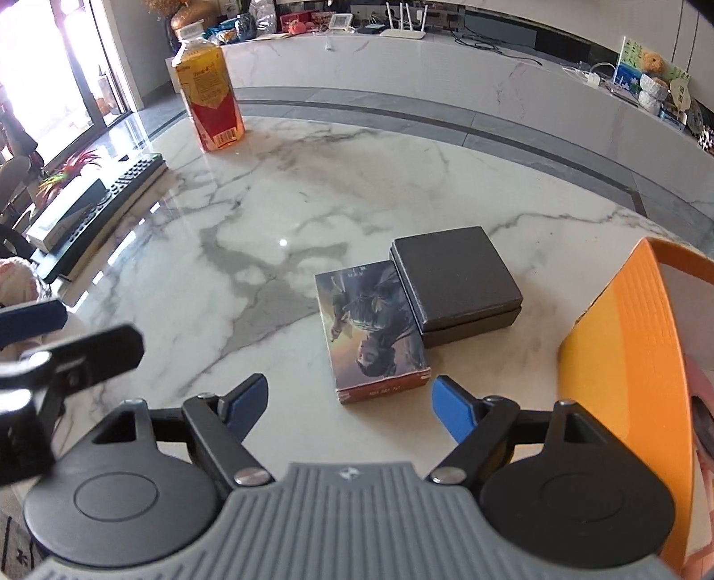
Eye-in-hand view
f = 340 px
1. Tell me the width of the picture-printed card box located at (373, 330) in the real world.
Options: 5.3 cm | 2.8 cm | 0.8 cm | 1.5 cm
5.3 cm
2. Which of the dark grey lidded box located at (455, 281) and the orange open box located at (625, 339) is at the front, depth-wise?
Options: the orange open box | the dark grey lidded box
the orange open box
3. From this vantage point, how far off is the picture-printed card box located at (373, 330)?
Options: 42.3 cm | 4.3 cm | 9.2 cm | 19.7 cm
19.7 cm
